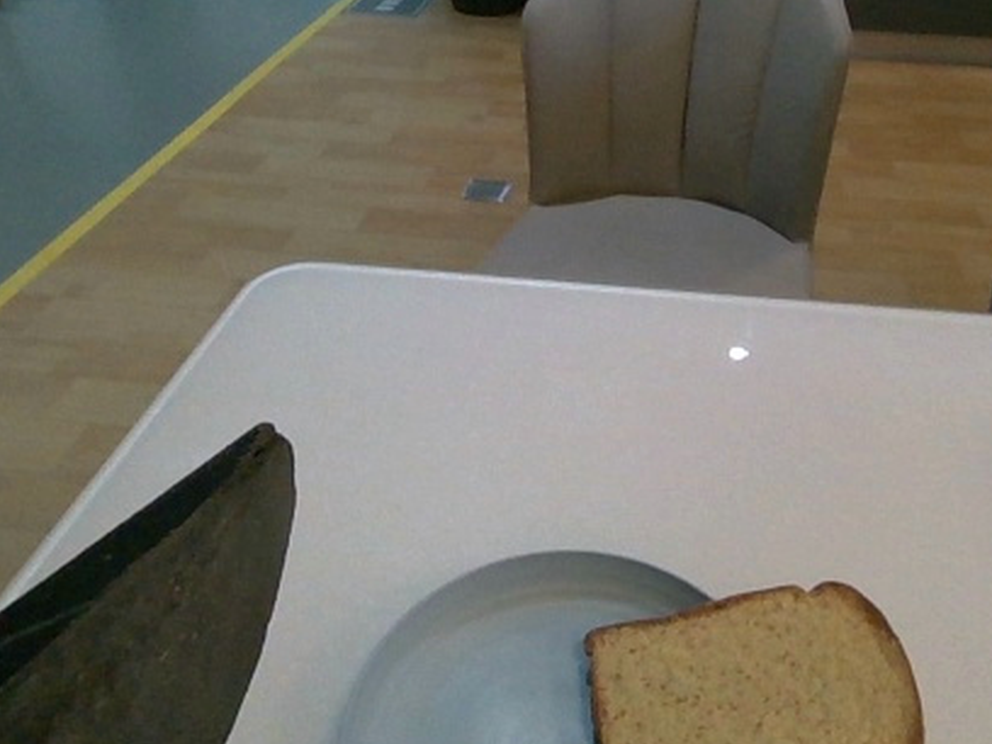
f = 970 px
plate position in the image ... (458, 691)
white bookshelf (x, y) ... Not in the image.
